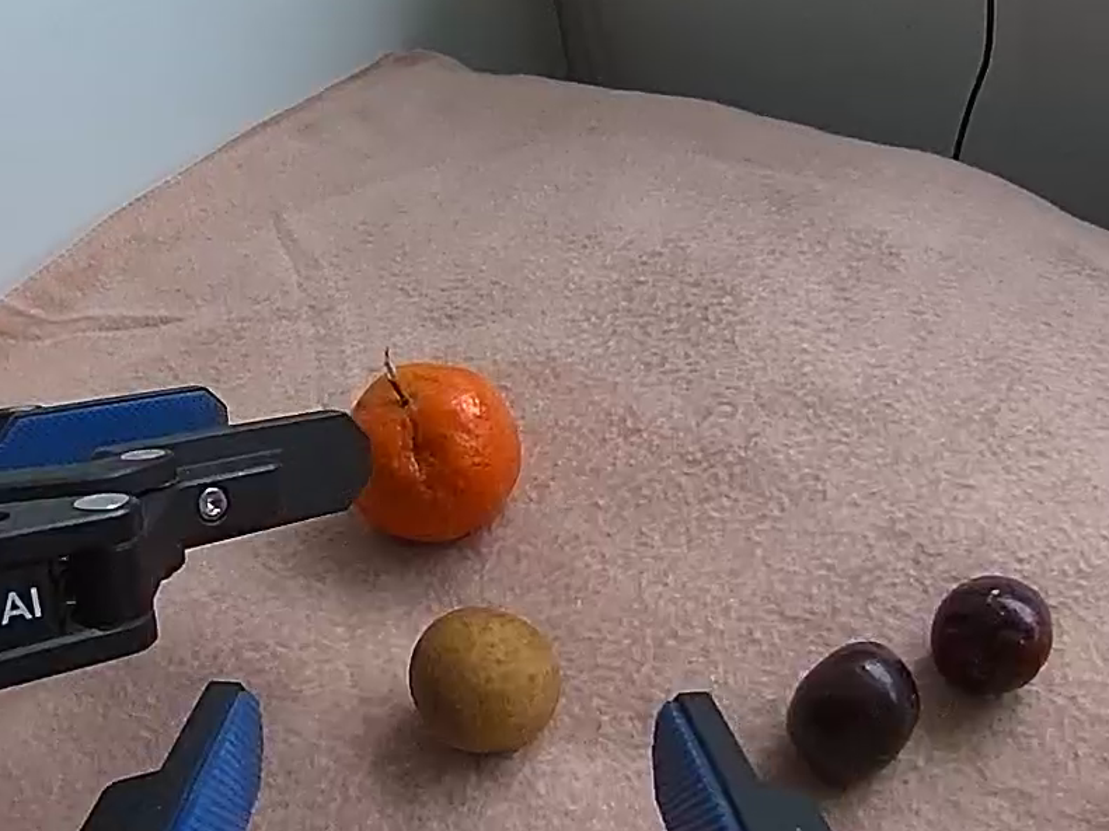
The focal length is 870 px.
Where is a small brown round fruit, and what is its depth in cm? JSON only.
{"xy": [485, 674], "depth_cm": 14.6}
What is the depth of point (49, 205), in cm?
31.7
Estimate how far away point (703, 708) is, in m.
0.108
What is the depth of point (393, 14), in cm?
40.4
